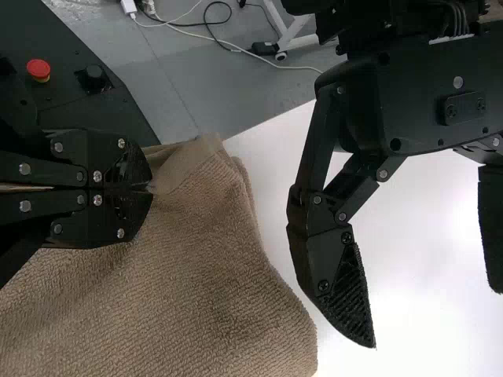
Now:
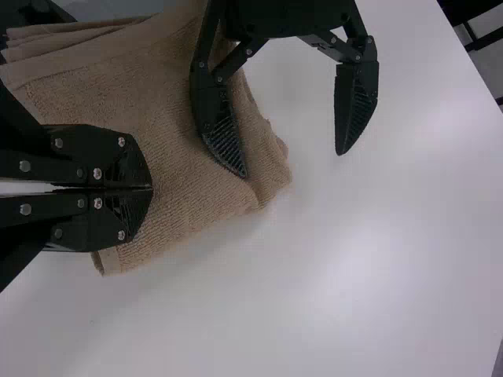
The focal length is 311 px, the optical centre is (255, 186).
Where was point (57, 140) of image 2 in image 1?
on the gripper
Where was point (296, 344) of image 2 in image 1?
out of view
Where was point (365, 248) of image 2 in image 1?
out of view
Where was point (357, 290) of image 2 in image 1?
out of view
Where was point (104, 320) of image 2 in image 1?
out of view
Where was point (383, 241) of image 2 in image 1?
out of view
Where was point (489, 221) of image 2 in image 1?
out of view
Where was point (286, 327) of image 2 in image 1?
out of view
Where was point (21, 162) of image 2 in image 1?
on the gripper
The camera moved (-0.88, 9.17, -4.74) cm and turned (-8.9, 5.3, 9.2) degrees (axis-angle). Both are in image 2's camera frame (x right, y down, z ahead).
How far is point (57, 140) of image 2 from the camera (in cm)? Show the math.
In image 1: it moves with the camera, so can't triangulate
Depth by eye ≈ 12.3 cm
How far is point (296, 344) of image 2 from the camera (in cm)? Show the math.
In image 1: out of view, so can't triangulate
Depth by eye ≈ 30.4 cm
